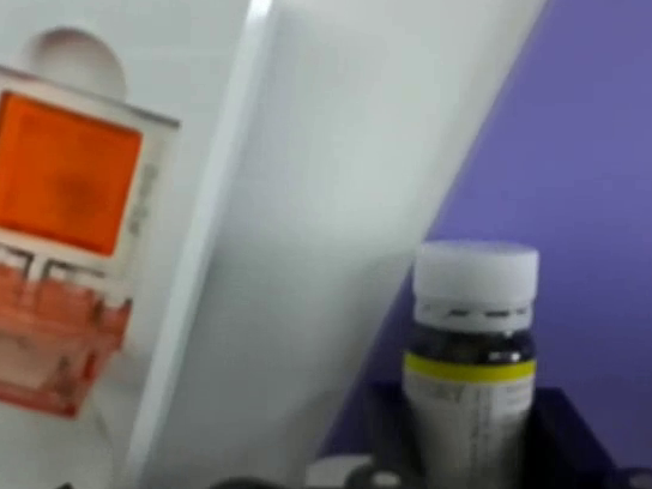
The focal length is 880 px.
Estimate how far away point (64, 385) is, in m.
0.115
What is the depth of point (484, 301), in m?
0.148
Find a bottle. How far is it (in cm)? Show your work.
Location: (468, 362)
Endpoints: (414, 422), (524, 431)
Size in pixels = sqrt((524 - 414)^2 + (431 - 422)^2) = 110 px
Actual size ≈ 1.9 cm
Distance = focal length * actual size / size in pixels = 880 * 1.9 / 110 = 15.2 cm
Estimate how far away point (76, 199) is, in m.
0.133
